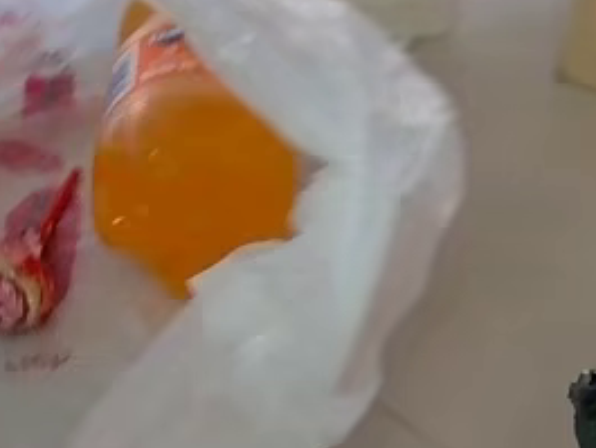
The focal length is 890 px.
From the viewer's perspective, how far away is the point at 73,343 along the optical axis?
0.233 meters

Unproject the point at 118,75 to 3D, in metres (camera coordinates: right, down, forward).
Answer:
(-0.049, -0.040, 0.245)

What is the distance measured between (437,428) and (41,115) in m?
0.174

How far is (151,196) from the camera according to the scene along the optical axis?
225mm

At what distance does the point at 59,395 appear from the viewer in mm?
222

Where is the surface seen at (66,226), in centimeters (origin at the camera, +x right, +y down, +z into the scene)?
(-6.8, 0.1, 25.7)

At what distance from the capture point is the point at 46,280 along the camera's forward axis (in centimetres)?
23.5

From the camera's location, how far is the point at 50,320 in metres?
0.237

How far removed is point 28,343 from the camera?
23.4 cm

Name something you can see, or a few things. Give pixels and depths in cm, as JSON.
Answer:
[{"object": "red wrapped candy", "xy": [16, 273], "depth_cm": 22.9}]

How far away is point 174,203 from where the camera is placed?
8.78 inches

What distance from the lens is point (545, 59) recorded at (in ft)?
1.247
